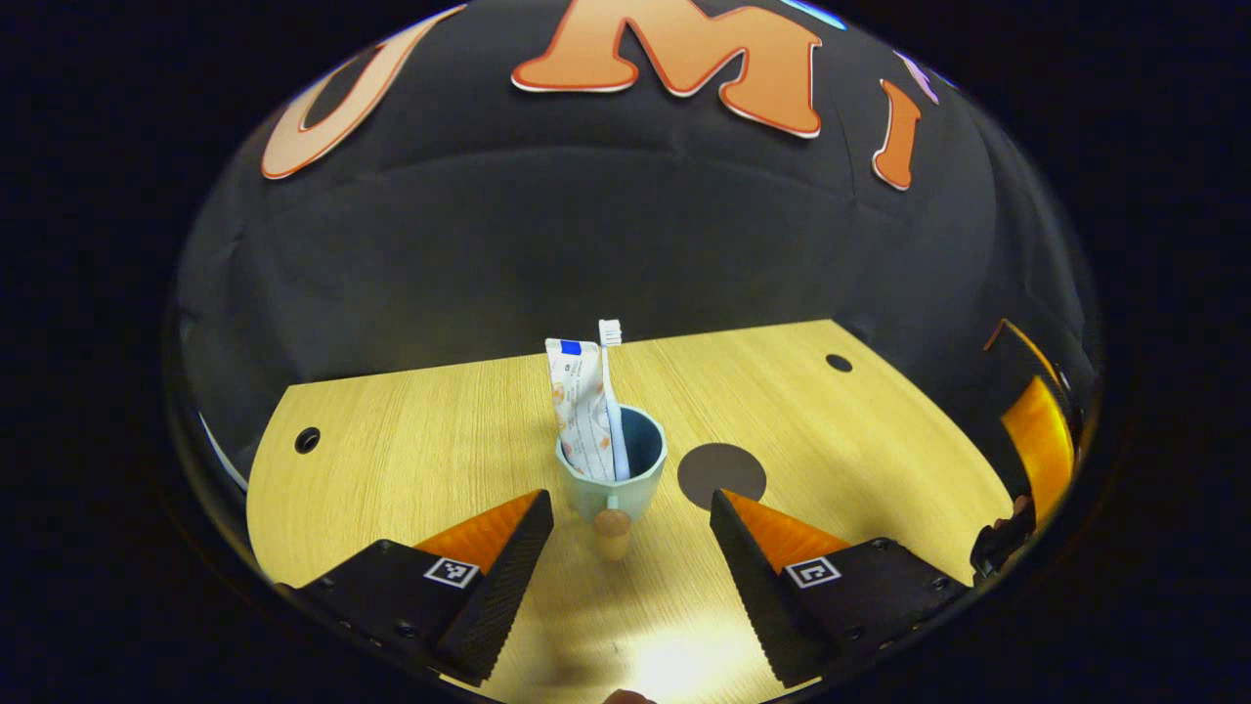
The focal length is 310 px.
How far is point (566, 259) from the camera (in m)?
0.36
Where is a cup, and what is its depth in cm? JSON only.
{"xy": [610, 502], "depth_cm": 19.4}
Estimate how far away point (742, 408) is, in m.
0.40
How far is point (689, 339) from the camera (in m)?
0.53
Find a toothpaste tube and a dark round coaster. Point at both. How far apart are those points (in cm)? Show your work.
Toothpaste tube: pixel (575, 370), depth ≈ 19.9 cm
Dark round coaster: pixel (718, 465), depth ≈ 32.2 cm
Gap across the image ≈ 18.6 cm
Depth gap = 32.2 - 19.9 = 12.3 cm
Distance = sqrt(gap across the image^2 + depth gap^2) = sqrt(18.6^2 + 12.3^2) = 22.3 cm
